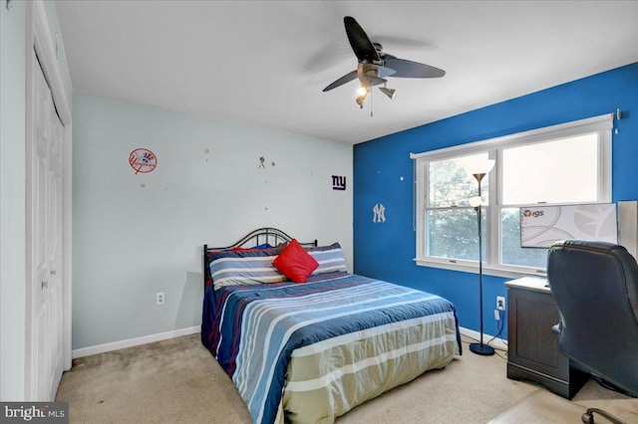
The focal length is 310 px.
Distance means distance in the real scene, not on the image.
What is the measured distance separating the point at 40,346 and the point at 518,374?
325cm

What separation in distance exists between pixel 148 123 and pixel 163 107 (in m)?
0.25

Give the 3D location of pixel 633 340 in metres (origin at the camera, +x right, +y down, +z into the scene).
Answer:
(1.49, 0.61, 1.48)

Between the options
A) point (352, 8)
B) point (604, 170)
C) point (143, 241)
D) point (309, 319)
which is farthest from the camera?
point (143, 241)

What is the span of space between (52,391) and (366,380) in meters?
2.16

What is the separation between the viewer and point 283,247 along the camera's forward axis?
12.6 feet

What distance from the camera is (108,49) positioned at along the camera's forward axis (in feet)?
7.23

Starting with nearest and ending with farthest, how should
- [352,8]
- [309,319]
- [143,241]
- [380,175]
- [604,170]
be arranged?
[352,8] < [309,319] < [604,170] < [143,241] < [380,175]

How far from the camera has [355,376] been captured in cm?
206

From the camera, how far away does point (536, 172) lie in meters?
3.00

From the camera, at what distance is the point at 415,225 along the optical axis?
3.98 m

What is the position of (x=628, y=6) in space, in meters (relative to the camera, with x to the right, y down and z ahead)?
(1.73, -1.15, 1.76)

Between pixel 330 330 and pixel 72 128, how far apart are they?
292cm

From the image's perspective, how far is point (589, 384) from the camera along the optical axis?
2.42 m

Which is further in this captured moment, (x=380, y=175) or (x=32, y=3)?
(x=380, y=175)

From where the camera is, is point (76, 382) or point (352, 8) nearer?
point (352, 8)

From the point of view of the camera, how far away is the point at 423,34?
2.04 m

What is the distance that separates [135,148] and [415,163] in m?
3.20

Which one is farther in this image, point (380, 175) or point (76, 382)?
point (380, 175)

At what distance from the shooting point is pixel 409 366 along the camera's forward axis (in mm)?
2348

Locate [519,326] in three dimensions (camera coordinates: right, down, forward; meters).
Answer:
(1.60, 0.92, 2.50)

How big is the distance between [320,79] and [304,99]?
46 cm

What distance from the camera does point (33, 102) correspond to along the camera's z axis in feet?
4.13
